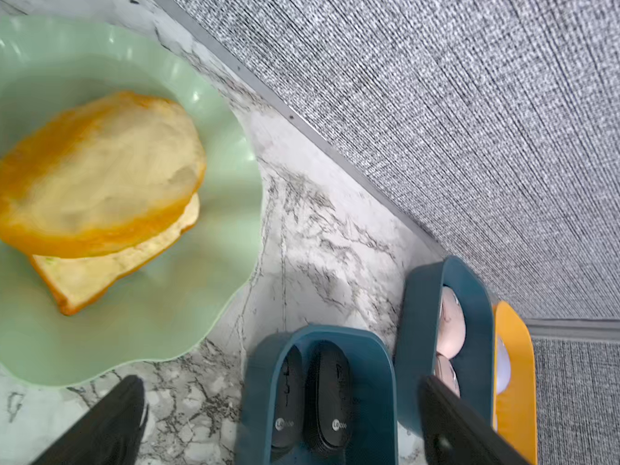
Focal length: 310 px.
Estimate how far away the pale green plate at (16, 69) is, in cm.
17.8
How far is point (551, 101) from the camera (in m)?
0.34
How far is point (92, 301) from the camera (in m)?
0.21
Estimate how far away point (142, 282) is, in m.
0.25
